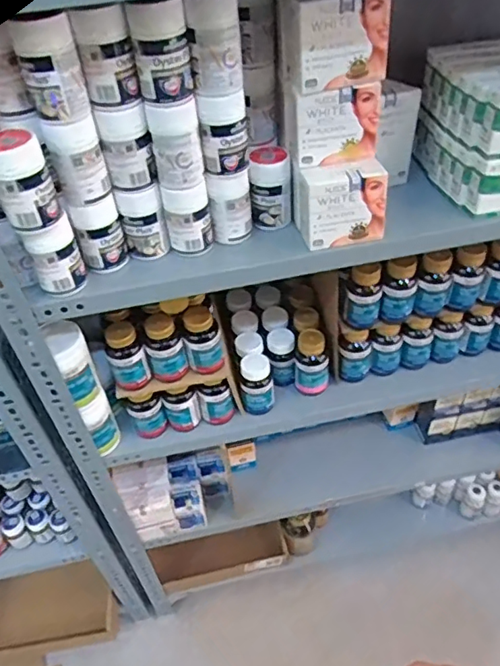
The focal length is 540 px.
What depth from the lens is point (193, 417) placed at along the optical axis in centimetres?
84.7

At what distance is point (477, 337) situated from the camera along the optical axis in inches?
35.83

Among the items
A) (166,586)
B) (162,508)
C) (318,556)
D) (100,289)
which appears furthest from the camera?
(318,556)

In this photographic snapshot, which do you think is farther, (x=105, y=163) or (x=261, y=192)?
(x=261, y=192)

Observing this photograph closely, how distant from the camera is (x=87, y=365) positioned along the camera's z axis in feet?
2.35

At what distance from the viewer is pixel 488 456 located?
117.9 cm

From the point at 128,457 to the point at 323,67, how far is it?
0.63 meters

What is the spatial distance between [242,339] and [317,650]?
0.87 meters

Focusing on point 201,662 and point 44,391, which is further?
point 201,662

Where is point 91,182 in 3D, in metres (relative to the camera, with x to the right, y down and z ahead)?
(-0.166, -0.157, 0.561)

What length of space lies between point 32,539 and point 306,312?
0.71 meters

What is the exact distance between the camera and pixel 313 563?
139.2cm

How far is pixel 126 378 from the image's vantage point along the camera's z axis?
2.516ft

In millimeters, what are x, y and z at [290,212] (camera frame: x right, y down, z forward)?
(50, -151, 669)

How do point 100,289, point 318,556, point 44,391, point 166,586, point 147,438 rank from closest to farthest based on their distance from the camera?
point 100,289, point 44,391, point 147,438, point 166,586, point 318,556

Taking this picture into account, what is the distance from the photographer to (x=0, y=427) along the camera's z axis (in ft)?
2.48

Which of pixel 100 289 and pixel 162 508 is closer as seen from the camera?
pixel 100 289

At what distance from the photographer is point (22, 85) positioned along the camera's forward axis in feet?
1.63

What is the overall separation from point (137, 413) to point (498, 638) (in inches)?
43.65

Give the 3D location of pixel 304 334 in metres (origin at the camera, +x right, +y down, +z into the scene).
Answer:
(0.085, 0.002, 0.839)

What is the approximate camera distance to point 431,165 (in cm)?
72.7

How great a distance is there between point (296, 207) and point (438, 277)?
0.26m

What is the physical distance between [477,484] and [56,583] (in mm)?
1018
